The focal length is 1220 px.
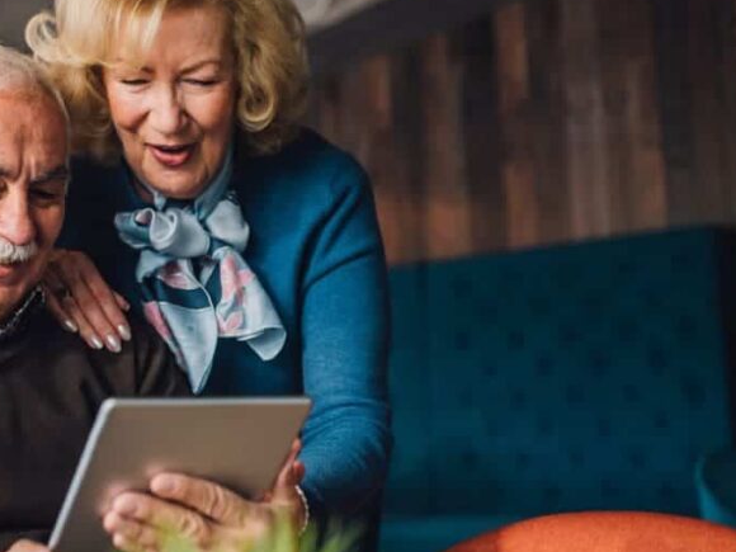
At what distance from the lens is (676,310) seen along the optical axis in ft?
16.4

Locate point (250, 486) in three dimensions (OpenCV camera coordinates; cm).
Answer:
(-11, 19, 111)

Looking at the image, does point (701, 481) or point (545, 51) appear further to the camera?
point (545, 51)

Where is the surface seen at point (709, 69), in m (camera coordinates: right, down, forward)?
(1.43, -0.87, 5.27)

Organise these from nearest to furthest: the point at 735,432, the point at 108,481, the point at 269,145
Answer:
the point at 108,481, the point at 269,145, the point at 735,432

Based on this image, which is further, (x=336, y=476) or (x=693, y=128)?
(x=693, y=128)

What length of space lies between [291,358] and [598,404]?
3614 mm

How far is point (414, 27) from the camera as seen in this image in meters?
6.08

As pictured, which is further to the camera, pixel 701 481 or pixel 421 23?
pixel 421 23

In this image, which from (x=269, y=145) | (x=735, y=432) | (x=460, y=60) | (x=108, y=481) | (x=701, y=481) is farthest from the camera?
(x=460, y=60)

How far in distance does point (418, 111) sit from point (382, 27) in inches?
17.7

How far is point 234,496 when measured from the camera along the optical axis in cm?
107

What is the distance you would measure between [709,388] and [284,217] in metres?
3.47

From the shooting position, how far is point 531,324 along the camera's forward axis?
541 cm

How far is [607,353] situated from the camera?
17.0ft

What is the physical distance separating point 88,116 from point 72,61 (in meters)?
0.09

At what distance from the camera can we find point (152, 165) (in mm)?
1726

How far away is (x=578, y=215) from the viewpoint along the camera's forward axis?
5564 mm

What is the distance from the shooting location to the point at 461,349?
18.5ft

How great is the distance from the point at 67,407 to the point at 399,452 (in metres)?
4.45

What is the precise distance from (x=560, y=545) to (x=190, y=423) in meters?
0.56

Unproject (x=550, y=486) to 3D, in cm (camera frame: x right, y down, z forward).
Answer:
(78, 91, 532)

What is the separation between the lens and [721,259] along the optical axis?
196 inches
